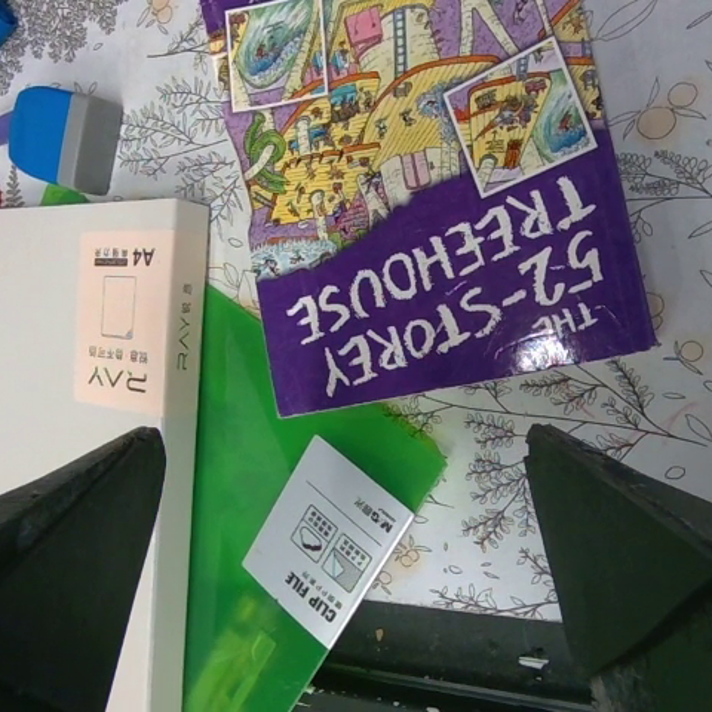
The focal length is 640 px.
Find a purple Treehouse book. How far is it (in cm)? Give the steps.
Position in the image: (444, 255)
Edge pixels: (252, 208), (609, 140)
Span in the image = sqrt((609 - 252)^2 + (208 - 140)^2) = 363 px
Real span ≈ 12.6 cm
Distance from the camera = focal length * real span / span in the image = 640 * 12.6 / 363 = 22.2 cm
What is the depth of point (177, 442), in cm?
28.0
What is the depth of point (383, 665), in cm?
28.8
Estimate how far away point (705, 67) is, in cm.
20.3
